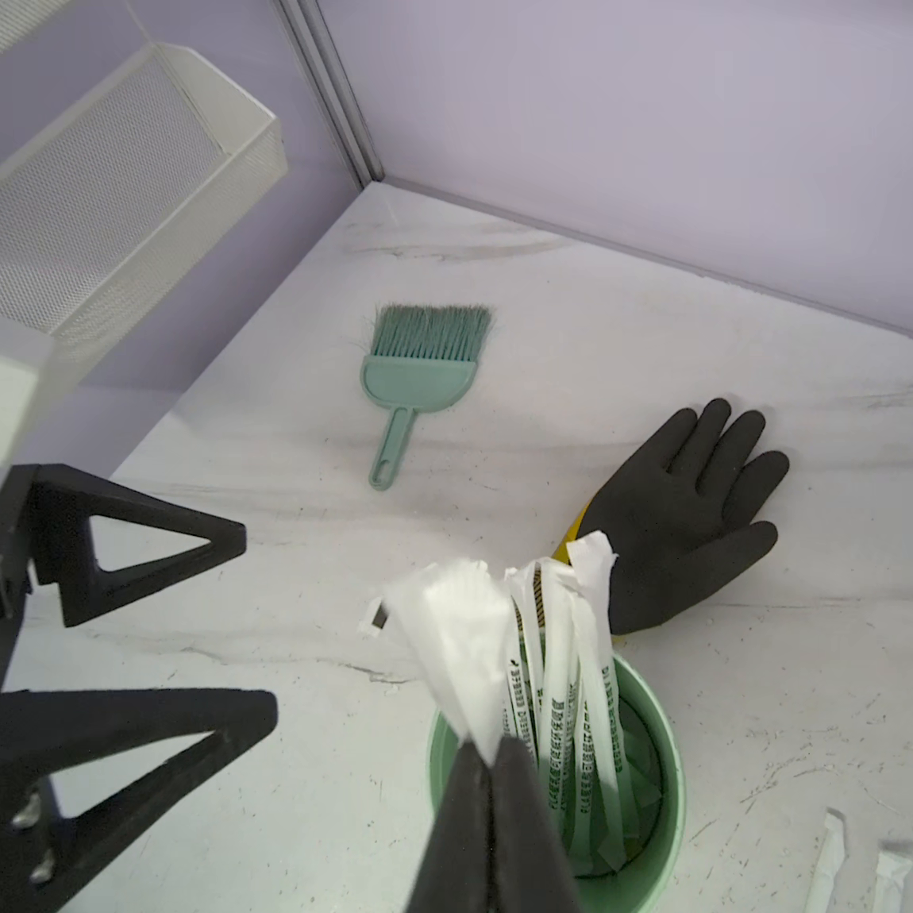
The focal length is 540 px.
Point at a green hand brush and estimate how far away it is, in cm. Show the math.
Position in the image: (418, 368)
Edges: (382, 489), (437, 307)
Size in the image = √((437 - 382)² + (489 - 307)²) = 190 px
True size ≈ 18.8 cm
Distance = focal length · true size / size in the image = 540 · 18.8 / 190 = 53.4 cm
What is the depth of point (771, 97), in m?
0.384
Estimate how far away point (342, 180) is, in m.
0.694
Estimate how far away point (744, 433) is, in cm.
40.1
